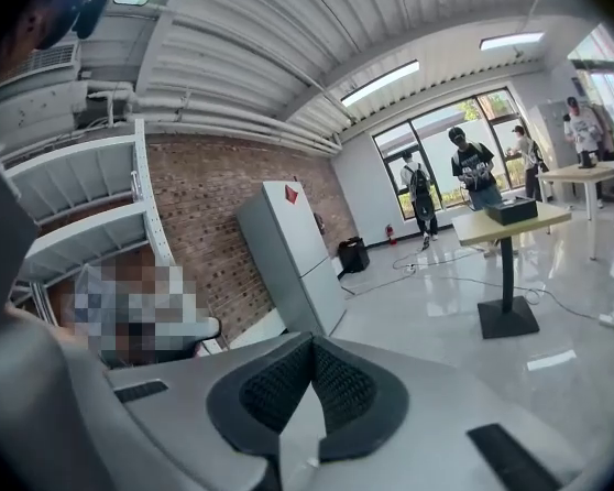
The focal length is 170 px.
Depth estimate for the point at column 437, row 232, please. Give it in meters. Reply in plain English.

Looks like 2.64 metres.

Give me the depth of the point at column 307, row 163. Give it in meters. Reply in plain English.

The point at column 307, row 163 sits about 2.95 metres away.

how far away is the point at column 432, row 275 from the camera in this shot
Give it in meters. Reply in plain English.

About 1.56 metres.

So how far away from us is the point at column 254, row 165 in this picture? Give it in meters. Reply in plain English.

The point at column 254, row 165 sits about 1.98 metres away.

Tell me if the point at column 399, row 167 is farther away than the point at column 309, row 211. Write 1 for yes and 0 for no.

1

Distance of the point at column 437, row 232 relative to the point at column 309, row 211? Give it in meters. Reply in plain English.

About 2.65 metres.

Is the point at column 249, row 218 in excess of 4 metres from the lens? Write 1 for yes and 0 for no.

0

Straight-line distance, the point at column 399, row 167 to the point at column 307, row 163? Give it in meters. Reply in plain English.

About 2.03 metres.

